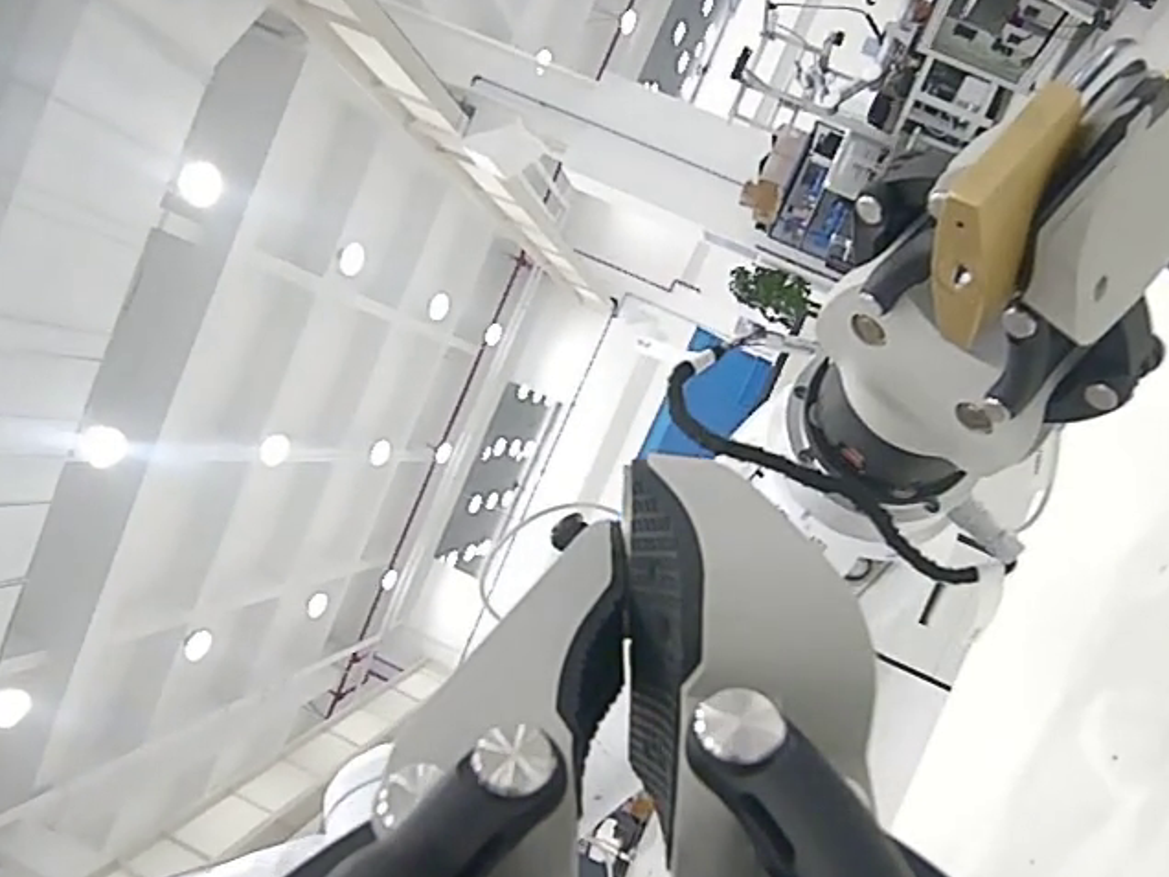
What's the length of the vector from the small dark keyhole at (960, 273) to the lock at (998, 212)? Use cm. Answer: 1.6
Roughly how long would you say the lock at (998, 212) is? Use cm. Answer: 4.7
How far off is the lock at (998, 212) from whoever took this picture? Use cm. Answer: 16.6
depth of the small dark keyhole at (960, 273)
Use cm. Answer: 18.0
